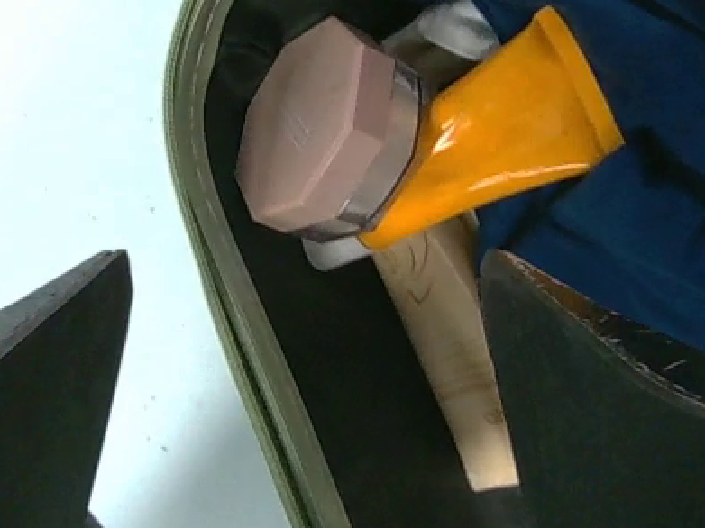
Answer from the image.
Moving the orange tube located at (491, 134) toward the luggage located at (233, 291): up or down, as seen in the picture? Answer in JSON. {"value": "down"}
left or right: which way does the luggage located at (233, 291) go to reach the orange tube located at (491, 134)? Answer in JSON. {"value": "right"}
